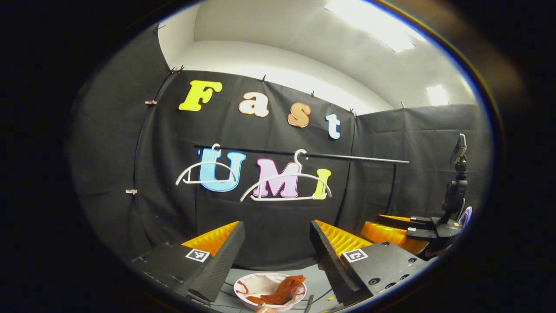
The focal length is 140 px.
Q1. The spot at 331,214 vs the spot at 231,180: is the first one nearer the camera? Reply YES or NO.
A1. NO.

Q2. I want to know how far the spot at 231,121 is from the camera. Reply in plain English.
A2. 94.0 cm or so.

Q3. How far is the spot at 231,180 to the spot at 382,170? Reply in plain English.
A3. 108.8 cm or so.

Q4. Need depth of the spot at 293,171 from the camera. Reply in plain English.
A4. About 97.3 cm.

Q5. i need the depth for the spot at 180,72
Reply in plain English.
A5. It's 82.5 cm away.

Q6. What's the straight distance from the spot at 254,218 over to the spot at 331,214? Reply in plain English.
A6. It's about 63.6 cm.

